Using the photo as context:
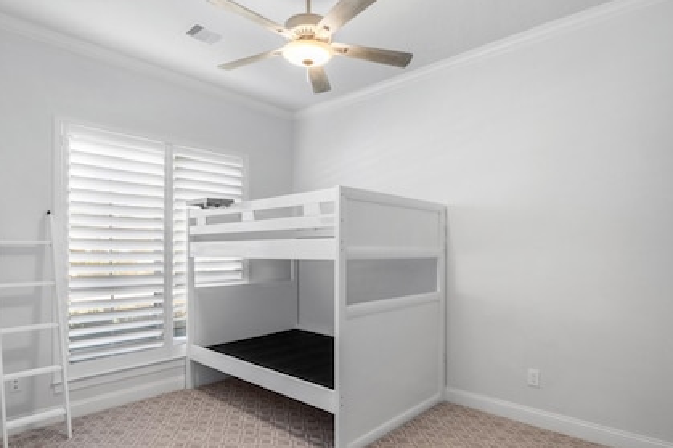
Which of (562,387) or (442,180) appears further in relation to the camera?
(442,180)

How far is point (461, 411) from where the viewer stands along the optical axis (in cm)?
308

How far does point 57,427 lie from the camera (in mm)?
2740

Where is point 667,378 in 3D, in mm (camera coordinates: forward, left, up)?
(2402, -1897, -893)

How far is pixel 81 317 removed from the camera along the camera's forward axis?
3002 millimetres

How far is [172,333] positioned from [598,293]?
320 centimetres

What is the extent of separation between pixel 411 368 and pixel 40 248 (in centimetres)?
273

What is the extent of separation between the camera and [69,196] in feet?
9.93

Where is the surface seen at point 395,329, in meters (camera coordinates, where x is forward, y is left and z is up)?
(2.82, -0.40, -0.73)

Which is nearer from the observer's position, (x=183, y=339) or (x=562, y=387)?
(x=562, y=387)

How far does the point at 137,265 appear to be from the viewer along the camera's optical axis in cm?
332

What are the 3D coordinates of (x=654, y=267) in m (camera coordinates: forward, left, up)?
(2.48, -1.84, -0.26)

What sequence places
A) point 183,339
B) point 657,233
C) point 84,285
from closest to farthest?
point 657,233
point 84,285
point 183,339

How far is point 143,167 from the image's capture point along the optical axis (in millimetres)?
3433

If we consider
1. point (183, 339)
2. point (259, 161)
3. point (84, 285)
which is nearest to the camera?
point (84, 285)

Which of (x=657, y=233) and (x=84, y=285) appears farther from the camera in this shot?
(x=84, y=285)

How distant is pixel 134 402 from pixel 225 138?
2422 millimetres

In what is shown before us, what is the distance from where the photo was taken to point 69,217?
118 inches

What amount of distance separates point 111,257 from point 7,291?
676mm

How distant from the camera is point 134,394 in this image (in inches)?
127

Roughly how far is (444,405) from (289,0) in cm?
302

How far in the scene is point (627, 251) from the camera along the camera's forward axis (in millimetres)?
2577

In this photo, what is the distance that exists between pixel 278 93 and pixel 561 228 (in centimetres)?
274
